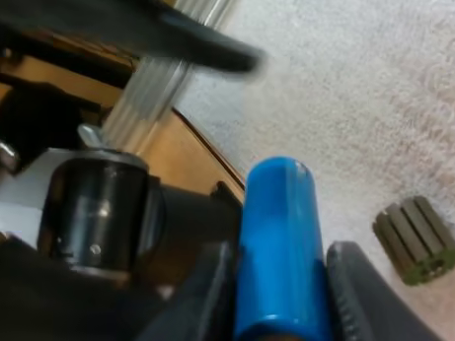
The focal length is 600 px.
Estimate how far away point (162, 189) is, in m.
0.476
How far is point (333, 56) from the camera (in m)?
0.497
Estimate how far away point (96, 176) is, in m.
0.444
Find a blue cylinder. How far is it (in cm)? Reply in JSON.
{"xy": [280, 281], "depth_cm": 9.7}
